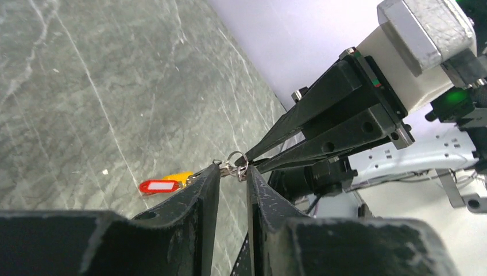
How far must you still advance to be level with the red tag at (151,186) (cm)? 6.5 centimetres.
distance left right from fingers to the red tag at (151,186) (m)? Left by 0.107 metres.
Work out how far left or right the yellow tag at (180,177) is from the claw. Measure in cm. Left by 7.9 centimetres.
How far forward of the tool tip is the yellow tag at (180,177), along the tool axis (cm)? 8.9 centimetres.
